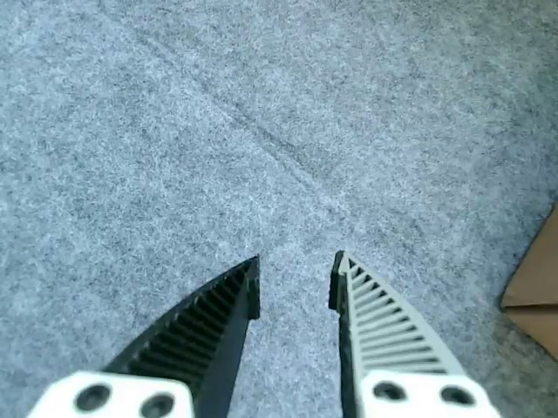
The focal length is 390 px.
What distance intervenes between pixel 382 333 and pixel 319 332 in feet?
0.219

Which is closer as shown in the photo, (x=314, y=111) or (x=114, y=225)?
(x=114, y=225)

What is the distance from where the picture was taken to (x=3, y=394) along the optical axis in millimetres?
134

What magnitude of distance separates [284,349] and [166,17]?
0.157 m

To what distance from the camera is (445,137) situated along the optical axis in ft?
0.637

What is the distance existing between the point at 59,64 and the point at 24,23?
0.026m

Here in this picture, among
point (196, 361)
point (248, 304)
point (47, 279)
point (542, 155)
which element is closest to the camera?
point (196, 361)

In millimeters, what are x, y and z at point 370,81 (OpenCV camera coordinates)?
(46, -63, 195)

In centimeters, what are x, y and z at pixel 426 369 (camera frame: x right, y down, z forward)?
(3.1, 3.4, 8.3)

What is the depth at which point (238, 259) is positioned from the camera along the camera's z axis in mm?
159

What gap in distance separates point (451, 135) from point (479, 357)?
0.103m

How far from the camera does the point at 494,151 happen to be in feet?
0.644

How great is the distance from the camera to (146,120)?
169 millimetres

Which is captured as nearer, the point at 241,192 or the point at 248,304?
the point at 248,304

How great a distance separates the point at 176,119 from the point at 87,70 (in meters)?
0.044

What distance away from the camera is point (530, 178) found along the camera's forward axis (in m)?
0.196

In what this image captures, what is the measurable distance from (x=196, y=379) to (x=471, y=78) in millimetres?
200

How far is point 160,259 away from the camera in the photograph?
0.507 ft

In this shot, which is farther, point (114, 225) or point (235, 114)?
point (235, 114)

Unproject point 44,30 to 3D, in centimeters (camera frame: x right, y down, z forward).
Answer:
(-10.2, -7.8, 17.2)

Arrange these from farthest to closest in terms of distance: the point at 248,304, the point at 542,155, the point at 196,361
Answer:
the point at 542,155 > the point at 248,304 > the point at 196,361

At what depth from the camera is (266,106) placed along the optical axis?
0.180 metres

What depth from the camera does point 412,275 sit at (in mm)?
171
